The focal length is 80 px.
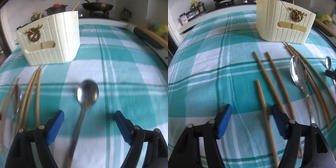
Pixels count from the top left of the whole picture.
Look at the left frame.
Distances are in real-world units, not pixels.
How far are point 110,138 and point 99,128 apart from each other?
2.4 centimetres

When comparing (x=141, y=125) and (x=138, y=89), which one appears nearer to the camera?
(x=141, y=125)

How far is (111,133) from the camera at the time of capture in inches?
3.77

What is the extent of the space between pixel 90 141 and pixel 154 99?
151mm

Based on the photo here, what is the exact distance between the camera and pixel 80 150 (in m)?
0.08

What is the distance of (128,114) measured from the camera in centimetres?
11.0

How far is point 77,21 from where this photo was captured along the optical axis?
6.98 inches

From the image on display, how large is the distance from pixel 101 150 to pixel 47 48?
0.733 feet

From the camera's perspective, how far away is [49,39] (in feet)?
0.46

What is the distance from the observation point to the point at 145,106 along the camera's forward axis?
11.3cm

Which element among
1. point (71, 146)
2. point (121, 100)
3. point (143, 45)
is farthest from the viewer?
point (143, 45)

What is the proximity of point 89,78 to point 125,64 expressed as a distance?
0.350 feet

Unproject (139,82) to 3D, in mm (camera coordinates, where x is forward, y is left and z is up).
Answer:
(147, -124, 5)

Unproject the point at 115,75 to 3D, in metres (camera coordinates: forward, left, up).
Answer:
(0.162, -0.069, 0.020)

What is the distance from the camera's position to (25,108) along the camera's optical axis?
0.12 meters

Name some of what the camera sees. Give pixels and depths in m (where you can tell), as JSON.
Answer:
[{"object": "long wooden utensil", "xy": [155, 36]}, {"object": "small spoon", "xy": [88, 92], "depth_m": 0.121}, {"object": "cream ribbed utensil holder", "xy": [59, 45], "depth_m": 0.153}, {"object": "wok", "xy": [97, 5]}]

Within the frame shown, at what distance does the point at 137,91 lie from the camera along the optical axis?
134 mm

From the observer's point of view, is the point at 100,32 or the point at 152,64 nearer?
the point at 152,64
